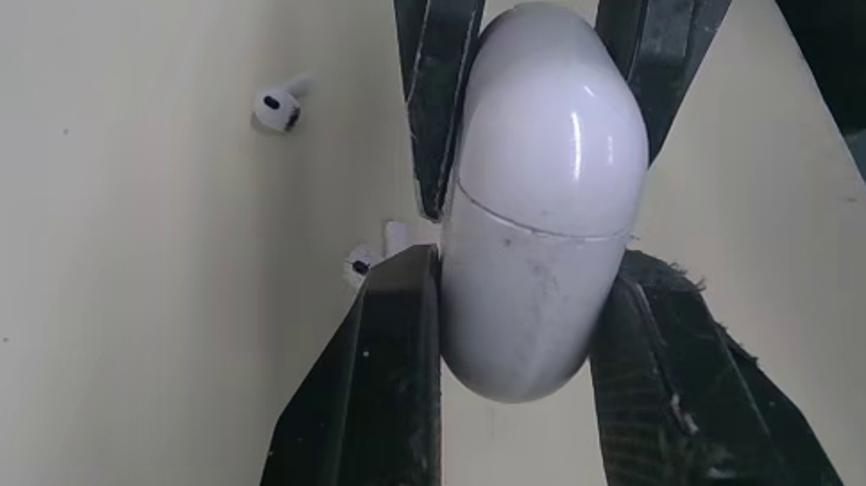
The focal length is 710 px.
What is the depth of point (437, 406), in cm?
6.6
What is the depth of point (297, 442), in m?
0.064
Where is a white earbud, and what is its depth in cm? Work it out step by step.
Pixel: (274, 102)
Edges: (259, 90), (300, 106)
Span in the image = √((300 - 259)² + (106 - 90)²) = 44 px
Actual span ≈ 1.5 cm
Depth = focal length × actual span / span in the image = 710 × 1.5 / 44 = 24.2 cm
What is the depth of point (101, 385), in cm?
18.5
